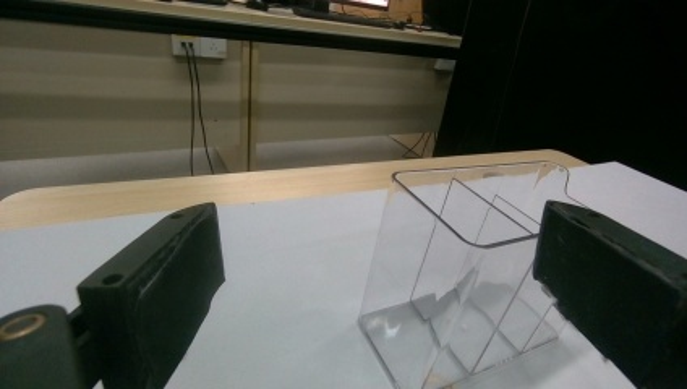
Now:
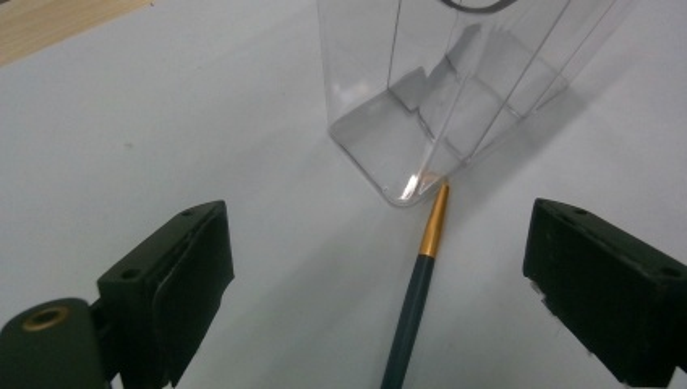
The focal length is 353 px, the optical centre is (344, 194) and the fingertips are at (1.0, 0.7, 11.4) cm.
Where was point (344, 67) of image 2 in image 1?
[380, 279]
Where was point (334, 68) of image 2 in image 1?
[373, 278]
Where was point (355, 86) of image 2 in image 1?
[386, 294]
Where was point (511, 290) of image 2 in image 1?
out of view
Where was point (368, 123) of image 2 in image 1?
[391, 322]
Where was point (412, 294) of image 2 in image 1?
out of view
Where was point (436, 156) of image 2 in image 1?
[440, 359]
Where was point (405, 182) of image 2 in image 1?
[415, 378]
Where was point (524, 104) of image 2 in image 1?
[518, 338]
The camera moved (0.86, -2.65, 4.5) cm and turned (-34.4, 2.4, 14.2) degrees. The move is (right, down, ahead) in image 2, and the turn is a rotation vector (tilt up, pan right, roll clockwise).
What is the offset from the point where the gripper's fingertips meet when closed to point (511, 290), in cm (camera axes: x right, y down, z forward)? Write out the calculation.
In image 1: out of view, so can't triangulate
Depth ≈ 14.3 cm
Right of the camera = (x - centre x) × depth / focal length = (511 - 344) × 14.3 / 353 = 6.8 cm
Down from the camera = (y - centre y) × depth / focal length = (290 - 194) × 14.3 / 353 = 3.9 cm
Offset = (right, down, depth) - fingertips = (6.8, 3.9, 14.3) - (1.0, 0.7, 11.4) = (5.8, 3.2, 2.9) cm
Between the fingers? no
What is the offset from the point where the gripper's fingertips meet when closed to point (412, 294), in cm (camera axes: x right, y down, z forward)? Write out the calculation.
In image 1: out of view, so can't triangulate
Depth ≈ 14.0 cm
Right of the camera = (x - centre x) × depth / focal length = (412 - 344) × 14.0 / 353 = 2.7 cm
Down from the camera = (y - centre y) × depth / focal length = (294 - 194) × 14.0 / 353 = 4.0 cm
Offset = (right, down, depth) - fingertips = (2.7, 4.0, 14.0) - (1.0, 0.7, 11.4) = (1.7, 3.3, 2.6) cm
Between the fingers? no
